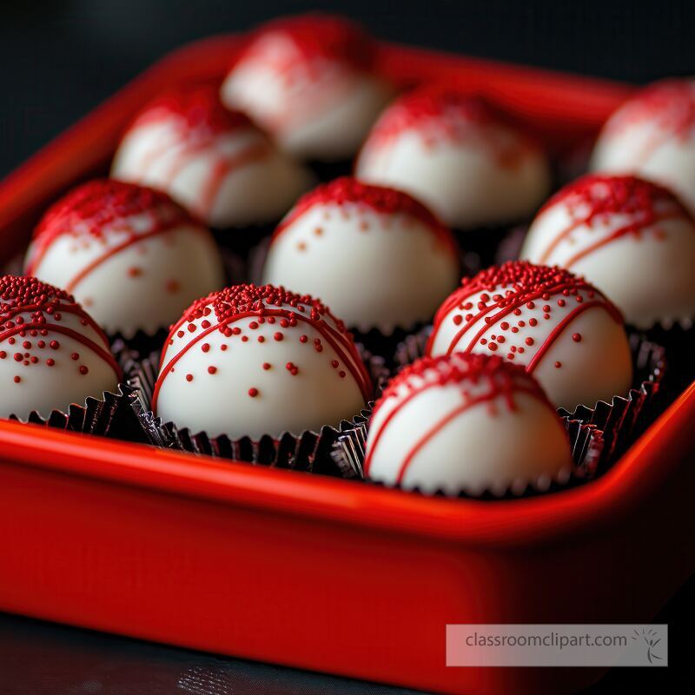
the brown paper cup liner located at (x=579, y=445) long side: 4.2 cm.
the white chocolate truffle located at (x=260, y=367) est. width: 3.2 cm.
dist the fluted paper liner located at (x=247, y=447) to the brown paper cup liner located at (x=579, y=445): 5.2 cm.
